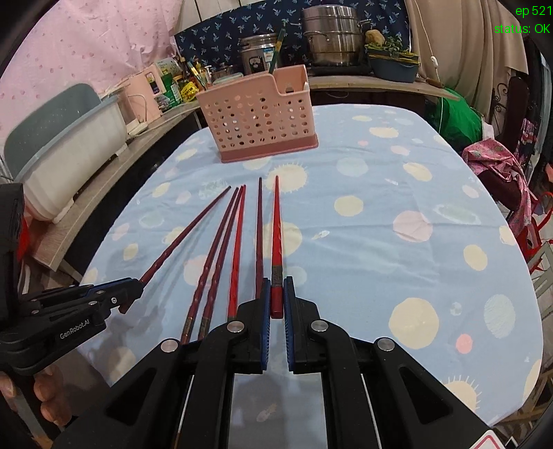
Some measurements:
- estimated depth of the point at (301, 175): 30 cm
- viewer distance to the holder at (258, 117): 32 cm
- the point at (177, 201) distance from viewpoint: 33 cm
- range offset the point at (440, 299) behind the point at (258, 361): 8 cm
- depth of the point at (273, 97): 29 cm
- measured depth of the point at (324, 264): 20 cm
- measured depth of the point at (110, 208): 60 cm
